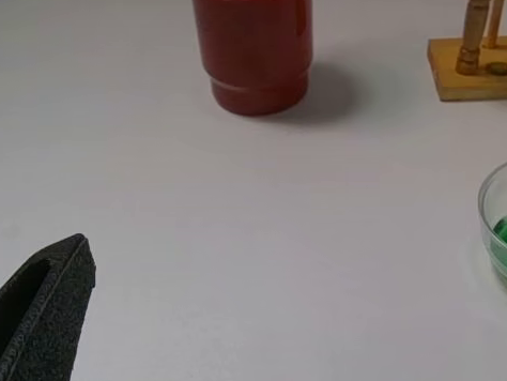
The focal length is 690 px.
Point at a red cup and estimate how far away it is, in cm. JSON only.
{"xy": [251, 25], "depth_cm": 42.7}
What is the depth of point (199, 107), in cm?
49.1
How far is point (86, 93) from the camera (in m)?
0.51
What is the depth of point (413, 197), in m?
0.42
